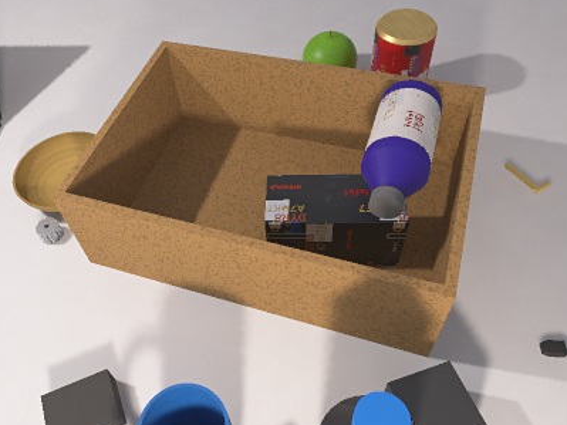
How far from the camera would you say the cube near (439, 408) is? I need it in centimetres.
44.1
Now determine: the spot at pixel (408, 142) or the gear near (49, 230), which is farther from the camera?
gear near (49, 230)
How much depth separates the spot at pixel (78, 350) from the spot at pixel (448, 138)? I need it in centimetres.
9.7
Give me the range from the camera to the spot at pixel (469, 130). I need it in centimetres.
54.4
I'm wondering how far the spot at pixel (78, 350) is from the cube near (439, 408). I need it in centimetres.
35.2
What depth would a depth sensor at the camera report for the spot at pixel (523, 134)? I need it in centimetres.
70.3
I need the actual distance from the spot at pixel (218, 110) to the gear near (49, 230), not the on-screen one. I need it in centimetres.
26.6
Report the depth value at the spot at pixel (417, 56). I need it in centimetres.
66.7
